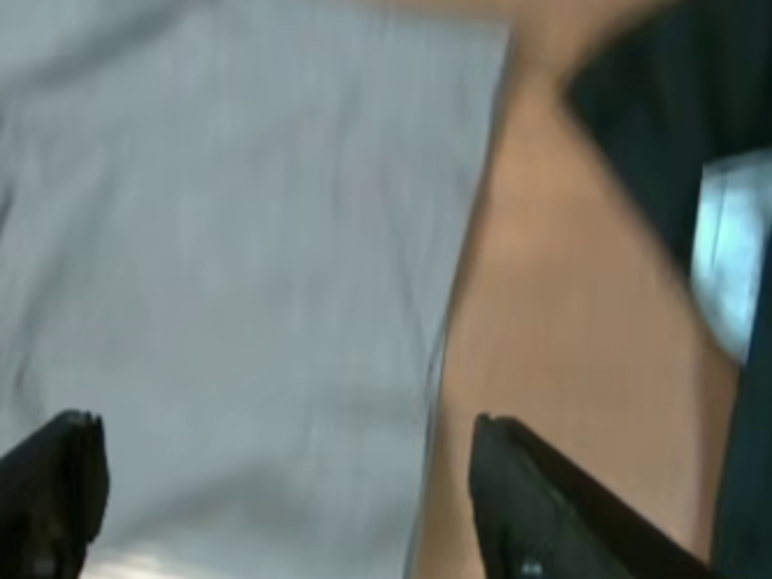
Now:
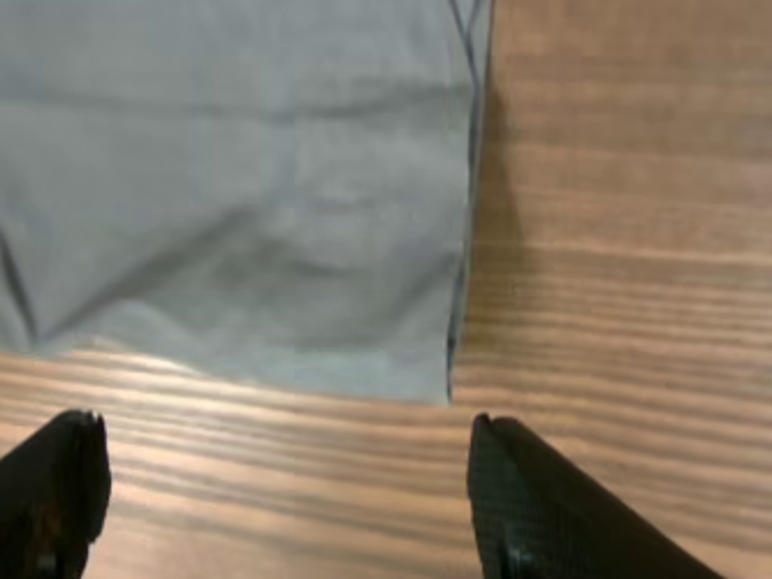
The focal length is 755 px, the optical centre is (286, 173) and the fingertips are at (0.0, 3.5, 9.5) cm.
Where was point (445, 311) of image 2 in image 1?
[403, 557]
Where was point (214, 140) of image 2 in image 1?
[248, 408]
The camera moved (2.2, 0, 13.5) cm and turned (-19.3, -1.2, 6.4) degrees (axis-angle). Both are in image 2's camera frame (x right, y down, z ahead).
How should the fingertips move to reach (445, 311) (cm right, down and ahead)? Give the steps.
In image 1: (403, 557)
Lens distortion: too large to triangulate
Depth ≈ 25.1 cm
Right of the camera = (x - centre x) * depth / focal length = (445 - 286) * 25.1 / 755 = 5.3 cm
Down from the camera = (y - centre y) * depth / focal length = (311 - 173) * 25.1 / 755 = 4.6 cm
Offset = (right, down, depth) - fingertips = (5.3, 4.6, 25.1) - (0.0, 3.5, 9.5) = (5.3, 1.1, 15.6) cm
Would closing now pinch that exact spot? no
